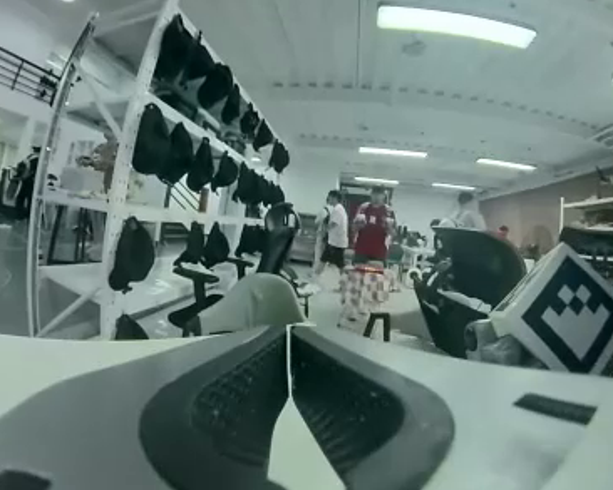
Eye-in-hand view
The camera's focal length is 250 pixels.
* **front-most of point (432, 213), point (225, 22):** point (225, 22)
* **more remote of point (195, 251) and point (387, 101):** point (387, 101)
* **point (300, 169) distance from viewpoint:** 5.00 meters
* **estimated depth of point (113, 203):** 0.70 meters
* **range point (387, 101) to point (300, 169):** 2.39 meters
